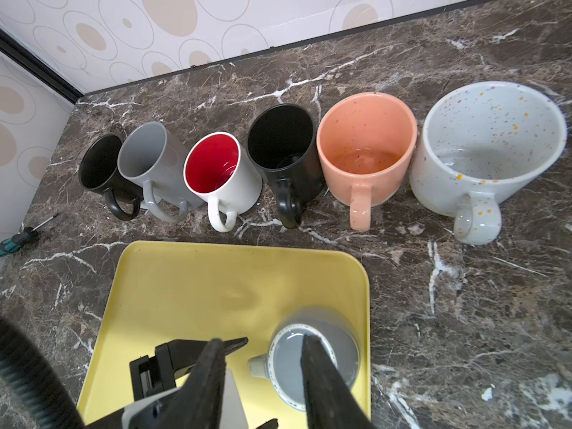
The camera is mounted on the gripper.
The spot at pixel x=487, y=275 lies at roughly 259 millimetres from the camera.
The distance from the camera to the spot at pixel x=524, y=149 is 231 millimetres.
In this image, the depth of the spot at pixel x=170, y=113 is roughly 478 millimetres.
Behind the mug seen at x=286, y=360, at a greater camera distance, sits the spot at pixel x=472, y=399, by 48 millimetres.
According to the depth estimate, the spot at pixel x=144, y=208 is 409 millimetres from the camera.
